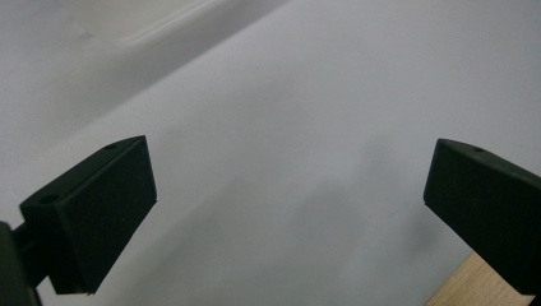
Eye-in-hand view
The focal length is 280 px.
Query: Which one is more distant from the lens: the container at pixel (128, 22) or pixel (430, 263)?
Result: The container at pixel (128, 22) lies farther out.
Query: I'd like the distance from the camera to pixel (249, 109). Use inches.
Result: The depth is 5.7 inches.
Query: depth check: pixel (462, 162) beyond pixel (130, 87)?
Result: No.
